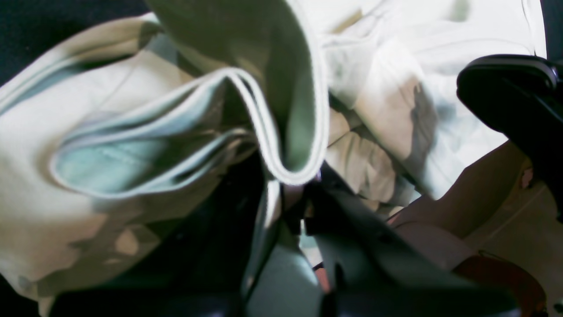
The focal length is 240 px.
1. depth of the spot at pixel (347, 264)
Use inches. No need to be exact.
3 inches from the camera.
2. Who's closer to the camera, the spot at pixel (322, 20) or the spot at pixel (473, 41)?
Pretty sure it's the spot at pixel (322, 20).
3. Say whether the spot at pixel (409, 125) sits closer to the lens than the spot at pixel (434, 175) does. Reply YES or NO.
YES
4. depth of the spot at pixel (408, 19)
Use inches. No need to be exact.
I'd say 7 inches.
5. What's the range from the camera to the spot at pixel (403, 131) (inches)? No need to be exact.
Estimated at 7 inches.
